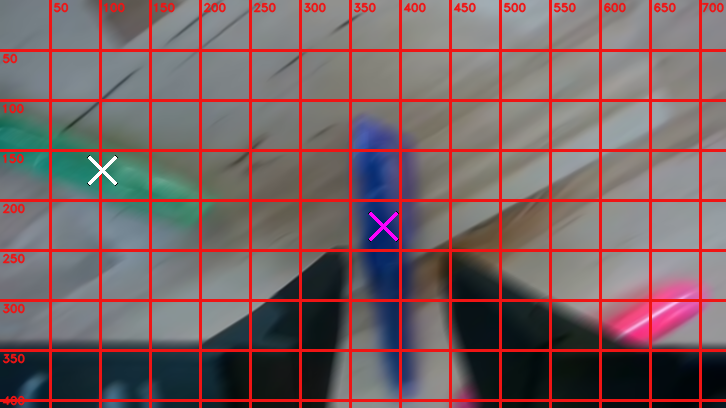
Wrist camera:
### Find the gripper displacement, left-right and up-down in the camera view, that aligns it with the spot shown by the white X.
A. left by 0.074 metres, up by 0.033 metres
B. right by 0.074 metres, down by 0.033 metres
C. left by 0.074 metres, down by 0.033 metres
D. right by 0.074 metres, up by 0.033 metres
A.

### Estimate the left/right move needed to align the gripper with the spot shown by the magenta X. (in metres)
Left by 0.006 metres

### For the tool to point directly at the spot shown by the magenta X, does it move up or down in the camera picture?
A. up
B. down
A.

